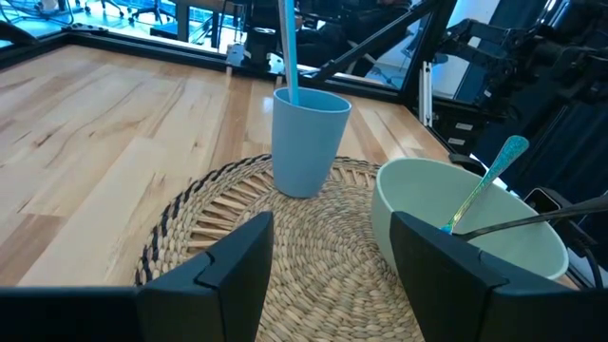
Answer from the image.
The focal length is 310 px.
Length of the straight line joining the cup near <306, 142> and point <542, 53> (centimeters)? 67.9 cm
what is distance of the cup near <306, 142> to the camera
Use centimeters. 29.3 cm
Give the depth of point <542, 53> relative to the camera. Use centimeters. 66.5 cm
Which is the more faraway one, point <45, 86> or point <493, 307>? point <45, 86>
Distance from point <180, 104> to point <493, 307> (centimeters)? 50.3 cm
